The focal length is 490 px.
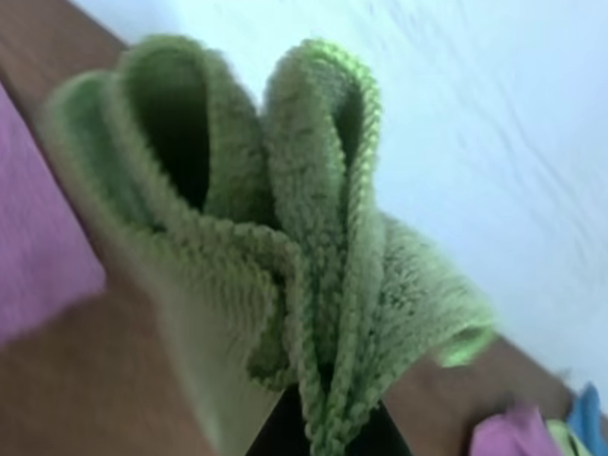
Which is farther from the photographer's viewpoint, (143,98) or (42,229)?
(42,229)

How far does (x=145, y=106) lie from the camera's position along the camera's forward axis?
0.380 ft

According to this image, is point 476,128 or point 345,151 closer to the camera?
point 345,151

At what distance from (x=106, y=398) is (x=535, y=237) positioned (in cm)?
40.2

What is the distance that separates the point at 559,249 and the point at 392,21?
0.968ft

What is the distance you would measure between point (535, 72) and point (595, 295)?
1.009ft

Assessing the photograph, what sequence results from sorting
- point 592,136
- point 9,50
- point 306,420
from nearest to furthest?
point 306,420, point 9,50, point 592,136

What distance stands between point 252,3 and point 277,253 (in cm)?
29.5

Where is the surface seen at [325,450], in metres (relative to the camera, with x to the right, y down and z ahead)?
(0.003, 0.030, 0.067)

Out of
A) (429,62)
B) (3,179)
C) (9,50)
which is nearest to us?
(3,179)

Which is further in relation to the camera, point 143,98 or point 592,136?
point 592,136

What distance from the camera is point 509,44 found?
332 mm

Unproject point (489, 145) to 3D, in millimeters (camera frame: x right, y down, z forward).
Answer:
(155, -69, 400)

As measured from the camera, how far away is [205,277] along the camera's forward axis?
0.108 m

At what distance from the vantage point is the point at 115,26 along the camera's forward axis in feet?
1.152

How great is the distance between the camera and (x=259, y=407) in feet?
0.347

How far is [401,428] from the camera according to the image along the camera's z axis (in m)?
0.423

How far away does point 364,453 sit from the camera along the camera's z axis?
0.064 metres

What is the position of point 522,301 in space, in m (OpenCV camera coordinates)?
(0.257, 0.086, 0.561)

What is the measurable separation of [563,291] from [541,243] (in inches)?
3.72

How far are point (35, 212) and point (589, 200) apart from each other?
43.2cm

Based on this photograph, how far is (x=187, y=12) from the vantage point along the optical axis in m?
0.352

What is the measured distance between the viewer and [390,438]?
6.8 cm
